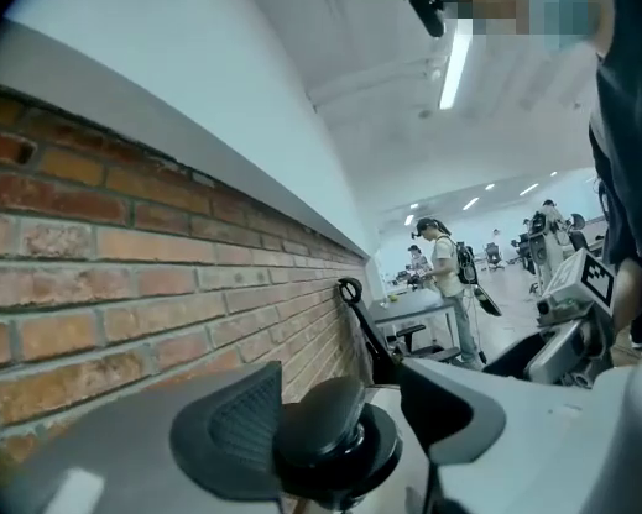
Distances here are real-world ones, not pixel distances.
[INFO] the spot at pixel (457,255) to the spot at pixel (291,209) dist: 164.1 centimeters
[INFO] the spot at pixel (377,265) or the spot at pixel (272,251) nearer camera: the spot at pixel (272,251)
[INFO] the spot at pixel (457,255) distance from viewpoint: 150.7 centimeters
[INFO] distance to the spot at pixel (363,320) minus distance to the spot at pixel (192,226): 52.5 centimeters
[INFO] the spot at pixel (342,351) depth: 91.3 centimeters
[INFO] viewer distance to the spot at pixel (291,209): 66.1 centimeters
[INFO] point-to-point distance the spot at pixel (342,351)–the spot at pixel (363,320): 21.4 centimeters
